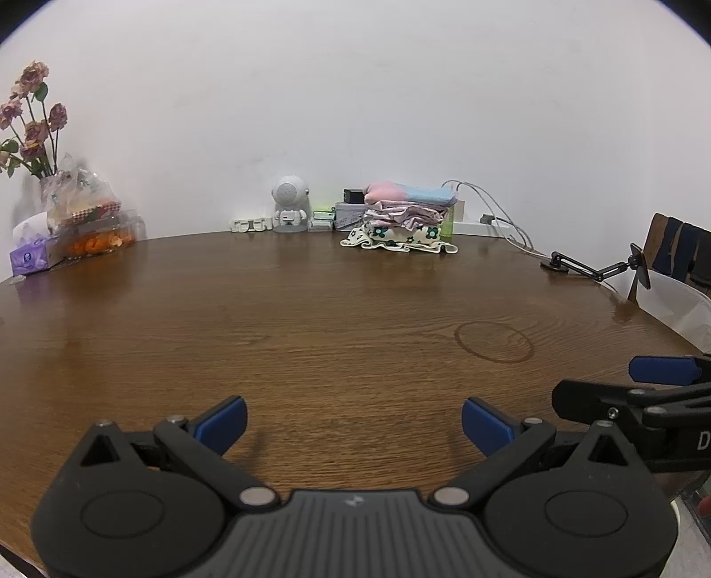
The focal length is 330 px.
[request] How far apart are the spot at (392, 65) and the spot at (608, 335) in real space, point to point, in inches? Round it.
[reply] 30 in
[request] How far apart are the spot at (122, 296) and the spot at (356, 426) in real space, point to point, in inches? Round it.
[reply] 15 in
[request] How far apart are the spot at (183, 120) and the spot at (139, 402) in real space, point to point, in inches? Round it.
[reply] 31 in
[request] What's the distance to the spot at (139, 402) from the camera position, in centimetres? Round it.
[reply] 20 cm
